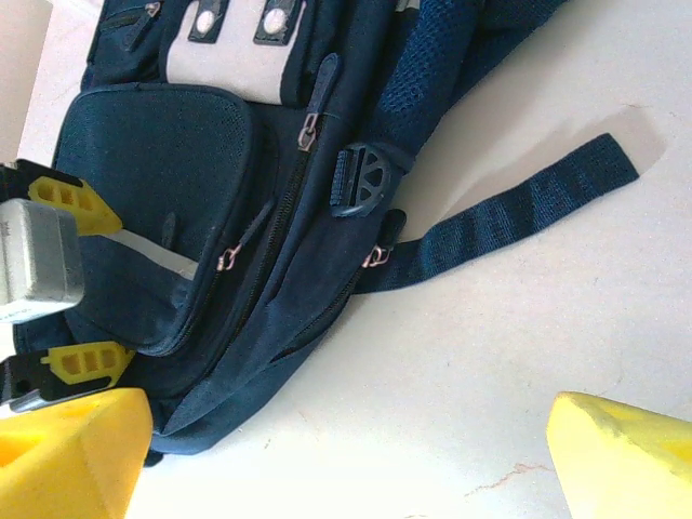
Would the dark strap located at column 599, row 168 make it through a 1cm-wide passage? no
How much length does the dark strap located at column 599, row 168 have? About 13.5cm, I think.
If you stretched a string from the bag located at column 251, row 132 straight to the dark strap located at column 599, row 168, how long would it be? Around 16.3cm, point to point.
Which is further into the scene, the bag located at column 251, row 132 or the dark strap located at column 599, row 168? Farther: the bag
